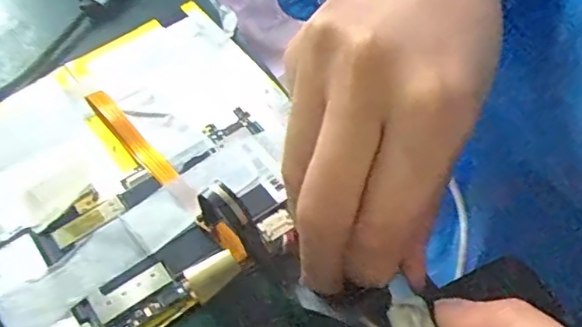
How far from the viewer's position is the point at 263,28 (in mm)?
681

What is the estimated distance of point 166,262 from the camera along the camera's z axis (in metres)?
0.201

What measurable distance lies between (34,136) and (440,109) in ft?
0.533

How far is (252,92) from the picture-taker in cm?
24.5

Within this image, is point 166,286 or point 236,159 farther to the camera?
point 236,159

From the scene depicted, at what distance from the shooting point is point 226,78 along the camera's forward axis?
0.251 metres

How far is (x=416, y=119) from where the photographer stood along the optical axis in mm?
151

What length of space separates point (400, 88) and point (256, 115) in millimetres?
97

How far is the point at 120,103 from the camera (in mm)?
242

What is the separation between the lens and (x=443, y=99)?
149mm

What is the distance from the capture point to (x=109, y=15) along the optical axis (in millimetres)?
275

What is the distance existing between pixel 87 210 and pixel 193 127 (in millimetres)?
51

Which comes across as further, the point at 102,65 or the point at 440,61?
the point at 102,65

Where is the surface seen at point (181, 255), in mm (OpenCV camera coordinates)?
(-38, 32, 203)

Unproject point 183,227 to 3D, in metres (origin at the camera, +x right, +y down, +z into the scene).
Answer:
(-0.038, 0.022, 0.206)

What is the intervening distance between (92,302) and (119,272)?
13mm

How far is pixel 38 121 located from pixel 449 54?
0.166m

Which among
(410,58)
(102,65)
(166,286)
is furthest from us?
(102,65)

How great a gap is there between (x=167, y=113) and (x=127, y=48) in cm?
4.2

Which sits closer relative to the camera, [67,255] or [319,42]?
[319,42]

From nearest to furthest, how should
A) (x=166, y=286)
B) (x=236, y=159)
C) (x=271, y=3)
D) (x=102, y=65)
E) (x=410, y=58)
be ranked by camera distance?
(x=410, y=58)
(x=166, y=286)
(x=236, y=159)
(x=102, y=65)
(x=271, y=3)

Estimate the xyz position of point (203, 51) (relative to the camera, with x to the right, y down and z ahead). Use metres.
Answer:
(-0.038, -0.048, 0.261)

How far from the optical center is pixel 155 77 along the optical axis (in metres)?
0.250
